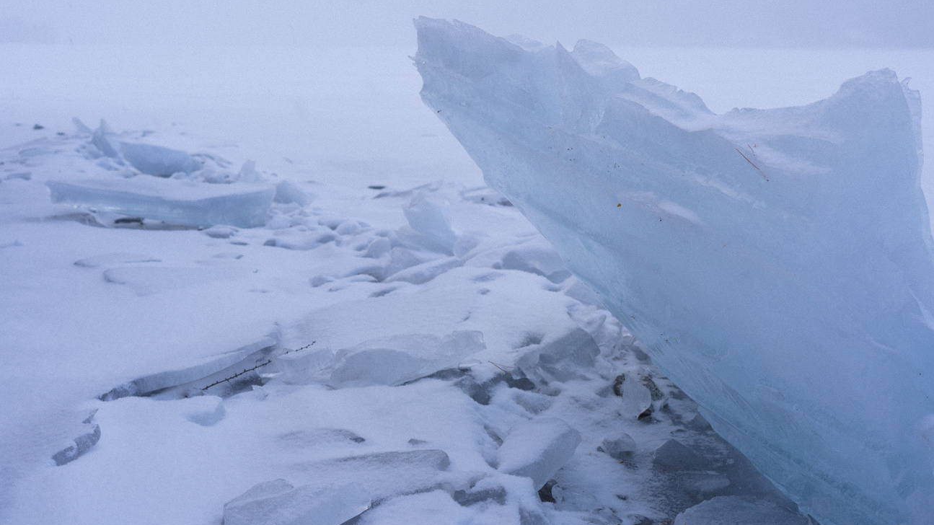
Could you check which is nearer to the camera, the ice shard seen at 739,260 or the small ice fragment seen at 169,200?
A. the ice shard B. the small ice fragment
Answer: A
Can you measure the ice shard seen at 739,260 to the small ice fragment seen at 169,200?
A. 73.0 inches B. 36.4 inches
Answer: A
